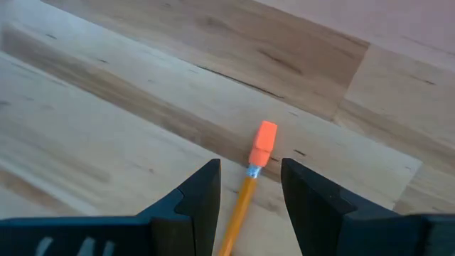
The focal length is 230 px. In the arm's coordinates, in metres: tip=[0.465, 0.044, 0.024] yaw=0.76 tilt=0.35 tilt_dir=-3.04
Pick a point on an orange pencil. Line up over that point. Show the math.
Orange pencil: at (264, 141)
Spot straight below the gripper: (261, 158)
Offset right in the image ≈ 0.002 m
Offset up in the image ≈ 0.009 m
Image right, in the arm's axes = (cos(yaw), sin(yaw)) = (cos(0.76), sin(0.76)) = (0.725, 0.689)
Image up, in the arm's axes = (-sin(yaw), cos(yaw)) = (-0.689, 0.725)
Move = offset right · image right + offset up · image up = 0.002 · (0.725, 0.689) + 0.009 · (-0.689, 0.725) = (-0.005, 0.008) m
Target = tip + move = (0.465, 0.044) + (-0.005, 0.008) = (0.460, 0.052) m
Length of the move = √((-0.005)² + 0.008²) = 0.009 m
Lined up before moving (within 0.02 m)? 0.009 < 0.02, so yes
